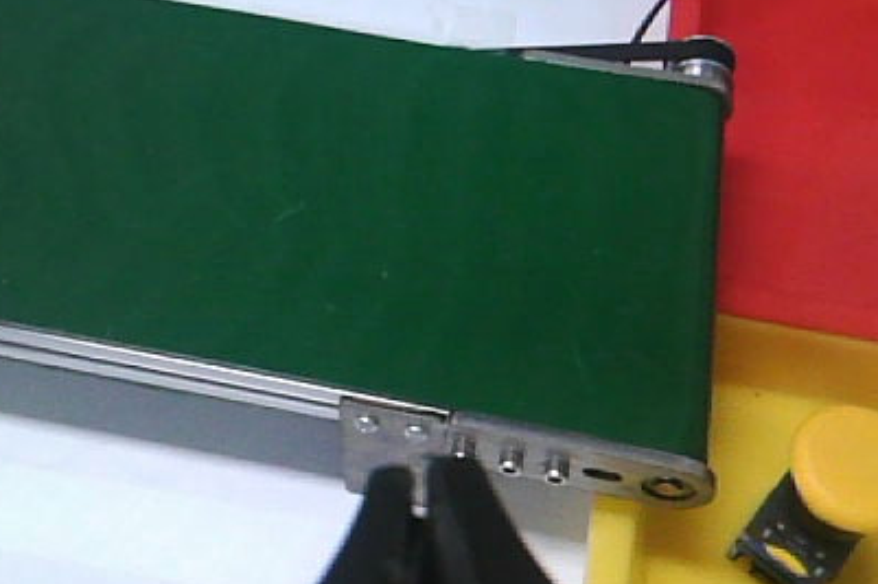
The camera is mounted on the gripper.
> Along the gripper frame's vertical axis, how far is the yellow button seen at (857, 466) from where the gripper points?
9.4 centimeters down
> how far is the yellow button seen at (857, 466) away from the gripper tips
22.9 centimeters
